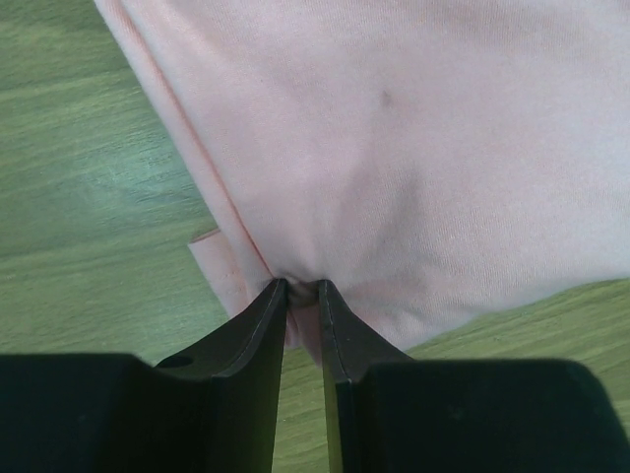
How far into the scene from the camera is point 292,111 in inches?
5.54

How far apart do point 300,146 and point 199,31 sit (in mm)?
51

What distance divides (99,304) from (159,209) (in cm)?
4.8

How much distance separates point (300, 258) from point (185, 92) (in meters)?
0.073

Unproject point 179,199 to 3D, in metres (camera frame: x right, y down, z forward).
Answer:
(-0.054, -0.016, 0.149)

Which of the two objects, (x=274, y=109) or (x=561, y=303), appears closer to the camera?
(x=274, y=109)

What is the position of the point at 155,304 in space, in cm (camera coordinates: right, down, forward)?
(-6.7, 2.6, 15.9)

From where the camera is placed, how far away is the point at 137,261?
0.506 feet

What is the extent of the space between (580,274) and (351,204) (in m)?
0.098

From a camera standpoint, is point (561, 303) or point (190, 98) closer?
point (190, 98)

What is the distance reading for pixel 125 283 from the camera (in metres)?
0.156

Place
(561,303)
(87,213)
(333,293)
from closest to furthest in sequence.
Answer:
1. (333,293)
2. (87,213)
3. (561,303)

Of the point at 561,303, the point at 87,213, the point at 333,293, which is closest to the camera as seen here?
the point at 333,293

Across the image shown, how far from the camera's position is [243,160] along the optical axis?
0.468ft

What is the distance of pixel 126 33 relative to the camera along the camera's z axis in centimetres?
12.9

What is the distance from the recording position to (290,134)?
142 millimetres

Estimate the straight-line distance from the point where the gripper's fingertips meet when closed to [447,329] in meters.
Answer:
0.065

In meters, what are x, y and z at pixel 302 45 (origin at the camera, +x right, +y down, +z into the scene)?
(-0.005, -0.068, 0.134)

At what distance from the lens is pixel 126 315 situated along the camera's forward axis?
0.160 m

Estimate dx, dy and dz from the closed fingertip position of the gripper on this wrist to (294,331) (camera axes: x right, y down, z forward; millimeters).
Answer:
(-3, 19, 13)

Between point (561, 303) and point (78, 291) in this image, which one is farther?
point (561, 303)

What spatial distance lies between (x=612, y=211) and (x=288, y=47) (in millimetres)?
139

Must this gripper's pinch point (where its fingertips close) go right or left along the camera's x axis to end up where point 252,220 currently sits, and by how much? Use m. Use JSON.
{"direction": "left", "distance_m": 0.018}

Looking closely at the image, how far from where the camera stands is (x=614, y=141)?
0.147 meters

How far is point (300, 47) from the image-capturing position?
0.134 meters

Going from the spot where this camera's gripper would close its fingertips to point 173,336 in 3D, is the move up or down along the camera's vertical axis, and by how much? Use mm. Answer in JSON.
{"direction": "down", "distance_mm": 22}
